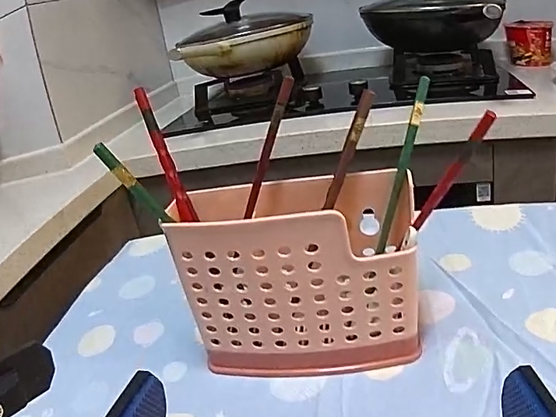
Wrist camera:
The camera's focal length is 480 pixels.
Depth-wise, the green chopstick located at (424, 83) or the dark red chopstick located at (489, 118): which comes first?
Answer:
The dark red chopstick.
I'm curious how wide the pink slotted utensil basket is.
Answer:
~17.8 centimeters.
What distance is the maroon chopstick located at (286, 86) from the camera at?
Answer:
~34.3 centimeters.
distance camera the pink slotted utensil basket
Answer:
~34.8 centimeters.
